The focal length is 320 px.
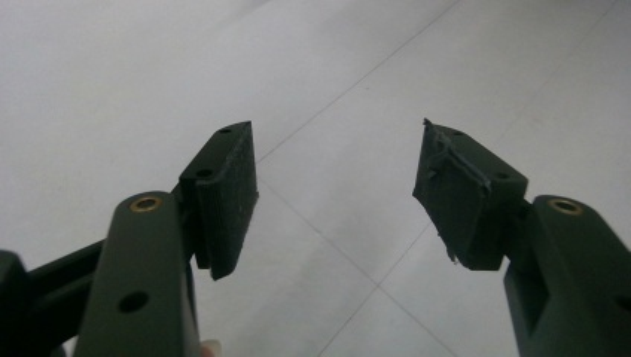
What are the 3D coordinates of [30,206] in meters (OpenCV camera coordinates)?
(-0.155, 0.015, 0.174)

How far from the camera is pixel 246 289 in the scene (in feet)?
0.494

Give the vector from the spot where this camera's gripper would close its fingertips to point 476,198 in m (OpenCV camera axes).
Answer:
(0.036, 0.010, -0.027)

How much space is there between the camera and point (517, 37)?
0.776 ft

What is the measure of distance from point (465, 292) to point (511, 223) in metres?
0.081

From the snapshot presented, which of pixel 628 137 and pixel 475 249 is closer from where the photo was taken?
pixel 475 249

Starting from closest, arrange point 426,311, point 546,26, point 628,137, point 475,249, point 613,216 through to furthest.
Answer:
point 475,249, point 426,311, point 613,216, point 628,137, point 546,26

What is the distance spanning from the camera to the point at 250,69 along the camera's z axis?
0.226 meters

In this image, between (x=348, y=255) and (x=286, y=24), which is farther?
(x=286, y=24)

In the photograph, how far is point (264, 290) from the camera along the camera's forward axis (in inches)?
5.90

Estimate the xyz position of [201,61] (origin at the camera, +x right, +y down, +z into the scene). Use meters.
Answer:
(-0.082, -0.084, 0.230)

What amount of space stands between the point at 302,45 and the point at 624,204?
21.6 centimetres

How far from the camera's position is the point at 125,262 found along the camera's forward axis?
0.061 m

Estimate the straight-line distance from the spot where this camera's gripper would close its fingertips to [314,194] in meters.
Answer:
0.069

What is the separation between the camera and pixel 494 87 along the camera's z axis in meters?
0.212

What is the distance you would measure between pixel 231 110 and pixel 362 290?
135 millimetres

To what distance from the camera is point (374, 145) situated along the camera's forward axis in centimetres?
19.1

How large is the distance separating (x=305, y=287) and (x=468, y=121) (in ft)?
0.458

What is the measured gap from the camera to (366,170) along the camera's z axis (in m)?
0.182

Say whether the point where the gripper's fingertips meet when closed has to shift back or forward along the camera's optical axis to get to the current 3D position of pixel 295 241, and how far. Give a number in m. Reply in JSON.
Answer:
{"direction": "forward", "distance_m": 0.054}

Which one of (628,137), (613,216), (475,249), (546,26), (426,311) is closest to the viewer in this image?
(475,249)

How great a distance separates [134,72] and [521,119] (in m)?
0.259

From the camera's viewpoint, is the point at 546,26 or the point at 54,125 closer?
the point at 54,125

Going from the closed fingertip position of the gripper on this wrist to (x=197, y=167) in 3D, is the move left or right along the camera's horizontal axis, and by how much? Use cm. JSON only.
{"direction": "left", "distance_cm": 3.5}

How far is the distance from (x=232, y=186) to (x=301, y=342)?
0.087 metres

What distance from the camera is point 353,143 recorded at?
192 mm

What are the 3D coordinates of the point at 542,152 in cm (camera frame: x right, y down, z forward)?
(13.1, -1.5, 18.6)
